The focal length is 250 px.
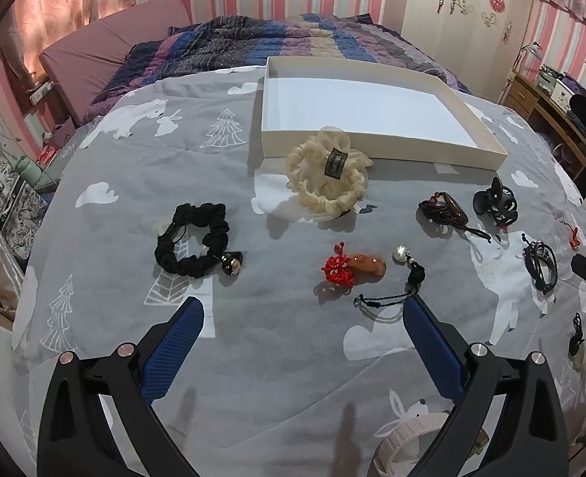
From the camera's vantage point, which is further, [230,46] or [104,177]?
[230,46]

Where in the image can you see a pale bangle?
[409,442]

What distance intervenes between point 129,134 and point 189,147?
12.8cm

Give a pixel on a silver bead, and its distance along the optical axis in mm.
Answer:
(400, 254), 186 mm

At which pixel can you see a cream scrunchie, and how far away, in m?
(326,179), 0.205 m

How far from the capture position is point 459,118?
1.030ft

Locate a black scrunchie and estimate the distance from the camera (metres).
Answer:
[192,240], 0.192 metres

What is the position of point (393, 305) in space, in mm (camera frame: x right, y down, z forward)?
(74, 50, 168)

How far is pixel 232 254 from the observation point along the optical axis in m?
0.18

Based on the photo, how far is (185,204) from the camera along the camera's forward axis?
7.68 inches

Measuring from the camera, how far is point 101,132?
28.7 centimetres

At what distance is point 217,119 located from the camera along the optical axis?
28.1 centimetres

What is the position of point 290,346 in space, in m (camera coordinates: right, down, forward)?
(-0.002, 0.072, 0.153)

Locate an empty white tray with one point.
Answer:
(481, 145)

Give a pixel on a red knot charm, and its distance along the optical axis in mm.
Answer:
(351, 269), 179 mm

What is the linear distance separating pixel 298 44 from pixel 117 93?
1053 mm

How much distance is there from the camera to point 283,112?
0.29 metres

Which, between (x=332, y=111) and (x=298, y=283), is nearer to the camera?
(x=298, y=283)

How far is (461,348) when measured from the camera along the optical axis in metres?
0.07

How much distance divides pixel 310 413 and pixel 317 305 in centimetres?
7.7

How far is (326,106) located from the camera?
11.86 inches

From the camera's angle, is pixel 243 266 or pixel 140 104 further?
pixel 140 104

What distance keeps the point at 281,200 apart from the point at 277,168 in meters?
0.04
